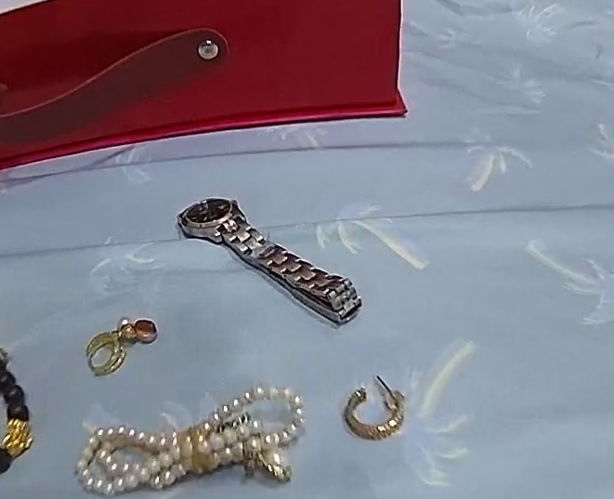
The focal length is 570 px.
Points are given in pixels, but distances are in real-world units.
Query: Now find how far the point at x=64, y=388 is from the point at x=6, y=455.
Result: 3 centimetres
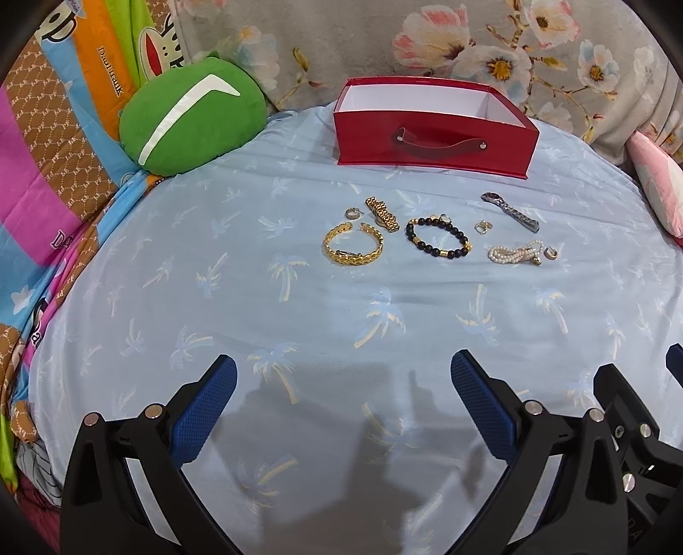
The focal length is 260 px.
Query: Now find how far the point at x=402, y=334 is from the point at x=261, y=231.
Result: 20 centimetres
